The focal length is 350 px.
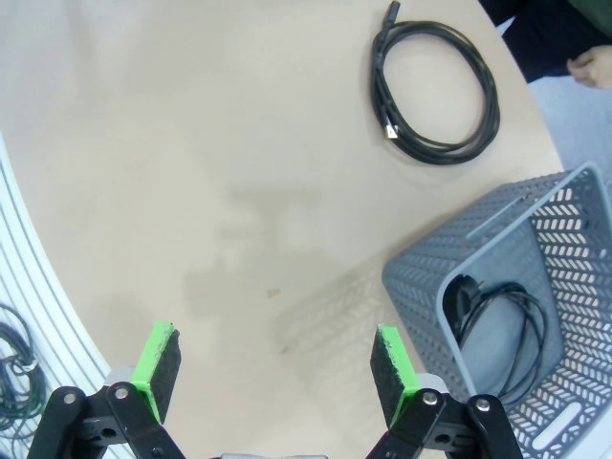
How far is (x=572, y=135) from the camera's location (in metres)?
1.402

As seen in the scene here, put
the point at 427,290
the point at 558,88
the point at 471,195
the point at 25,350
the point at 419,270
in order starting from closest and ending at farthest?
1. the point at 427,290
2. the point at 419,270
3. the point at 471,195
4. the point at 25,350
5. the point at 558,88

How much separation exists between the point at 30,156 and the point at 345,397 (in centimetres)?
42.3

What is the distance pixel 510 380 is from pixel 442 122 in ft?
1.065

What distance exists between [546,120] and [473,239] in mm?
1649

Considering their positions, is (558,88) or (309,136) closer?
(309,136)

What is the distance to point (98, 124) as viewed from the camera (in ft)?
0.943

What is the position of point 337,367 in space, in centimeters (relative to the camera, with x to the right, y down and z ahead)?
(3.2, 13.3, 33.6)

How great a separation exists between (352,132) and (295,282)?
15.5 cm

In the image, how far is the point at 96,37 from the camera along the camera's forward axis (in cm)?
27.9

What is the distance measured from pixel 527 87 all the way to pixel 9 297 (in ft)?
2.692

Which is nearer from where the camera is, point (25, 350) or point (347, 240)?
point (347, 240)

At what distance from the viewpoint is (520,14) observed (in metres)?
0.536

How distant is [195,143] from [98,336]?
0.708 feet

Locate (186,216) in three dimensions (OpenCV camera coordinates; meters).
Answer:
(-0.109, -0.019, 0.307)

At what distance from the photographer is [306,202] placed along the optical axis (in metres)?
0.323

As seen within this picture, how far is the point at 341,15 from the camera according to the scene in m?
0.318

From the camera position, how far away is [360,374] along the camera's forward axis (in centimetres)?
34.0

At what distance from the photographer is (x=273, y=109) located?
313mm

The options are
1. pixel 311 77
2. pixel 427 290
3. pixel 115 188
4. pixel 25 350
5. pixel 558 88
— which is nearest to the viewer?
pixel 427 290

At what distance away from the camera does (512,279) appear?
1.180ft

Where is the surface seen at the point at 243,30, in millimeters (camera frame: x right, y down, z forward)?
(-63, -209, 304)

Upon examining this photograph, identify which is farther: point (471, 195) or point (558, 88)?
point (558, 88)
